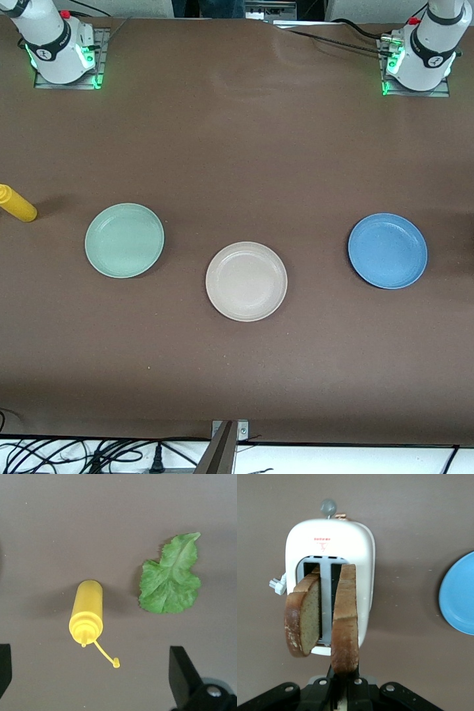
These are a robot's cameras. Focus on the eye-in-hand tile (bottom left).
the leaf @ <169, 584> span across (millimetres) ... 88
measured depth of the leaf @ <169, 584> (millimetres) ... 499
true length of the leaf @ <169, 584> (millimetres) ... 141
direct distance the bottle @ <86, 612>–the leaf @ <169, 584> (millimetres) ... 191
